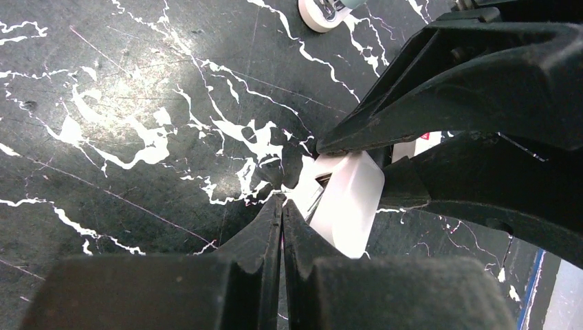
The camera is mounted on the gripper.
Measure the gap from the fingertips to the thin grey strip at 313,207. 0.6 in
